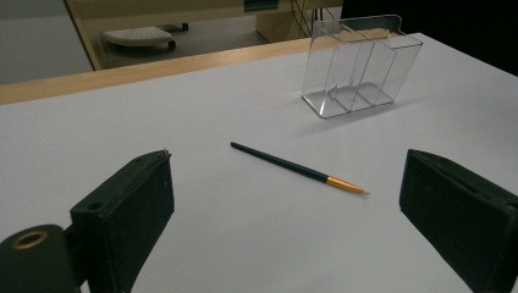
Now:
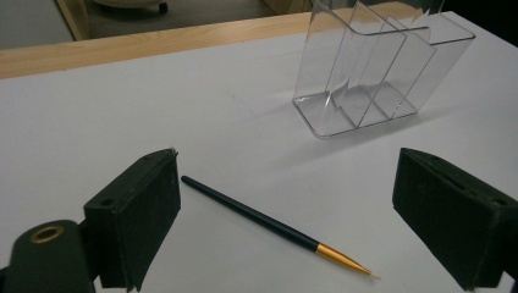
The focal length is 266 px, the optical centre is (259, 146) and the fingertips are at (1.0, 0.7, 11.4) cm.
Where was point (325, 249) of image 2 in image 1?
[333, 180]
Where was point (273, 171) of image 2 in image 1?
[291, 139]
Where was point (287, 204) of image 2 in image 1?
[304, 157]
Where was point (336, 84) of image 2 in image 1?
[330, 85]
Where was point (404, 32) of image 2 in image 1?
[373, 40]
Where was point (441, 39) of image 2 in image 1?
[399, 45]
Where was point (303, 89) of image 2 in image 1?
[308, 89]
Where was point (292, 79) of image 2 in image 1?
[299, 83]
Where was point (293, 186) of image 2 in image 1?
[307, 147]
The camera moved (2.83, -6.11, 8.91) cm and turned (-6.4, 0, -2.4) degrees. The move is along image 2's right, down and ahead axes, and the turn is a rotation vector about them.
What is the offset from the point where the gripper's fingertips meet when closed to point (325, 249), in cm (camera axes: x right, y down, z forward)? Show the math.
In image 1: (333, 180)
Lens distortion: small
Without the rotation = (333, 180) rotated by (6.4, 0, 2.4) degrees = (332, 153)
Disparity in y = 153 - 249 = -96 px
Pixels from centre = 153 - 146 = 7 px
Depth = (focal length · move down - pixels from centre · move ahead) / disparity = (266 · (-6.11) - 7 · 8.91) / (-96) = (-1625.26 - 62.37) / (-96) = -1687.63 / (-96) = 17.6 cm
Right of the camera = (x - centre x) · depth / focal length = (325 - 259) · 17.6 / 266 = 4.4 cm
Down from the camera = (y - centre y) · depth / focal length = (249 - 146) · 17.6 / 266 = 6.8 cm
Offset = (right, down, depth) - fingertips = (4.4, 6.8, 17.6) - (1.0, 0.7, 11.4) = (3.4, 6.1, 6.2) cm
Between the fingers? no
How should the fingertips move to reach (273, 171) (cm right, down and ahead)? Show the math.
In image 1: (291, 139)
Lens distortion: small
Without the rotation = (291, 139) rotated by (6.4, 0, 2.4) degrees = (292, 110)
Disparity in y = 110 - 171 = -61 px
Pixels from centre = 110 - 146 = -36 px
Depth = (focal length · move down - pixels from centre · move ahead) / disparity = (266 · (-6.11) - (-36) · 8.91) / (-61) = (-1625.26 - (-320.76)) / (-61) = -1304.5 / (-61) = 21.4 cm
Right of the camera = (x - centre x) · depth / focal length = (273 - 259) · 21.4 / 266 = 1.1 cm
Down from the camera = (y - centre y) · depth / focal length = (171 - 146) · 21.4 / 266 = 2.0 cm
Offset = (right, down, depth) - fingertips = (1.1, 2.0, 21.4) - (1.0, 0.7, 11.4) = (0.1, 1.3, 10.0) cm
Between the fingers? no
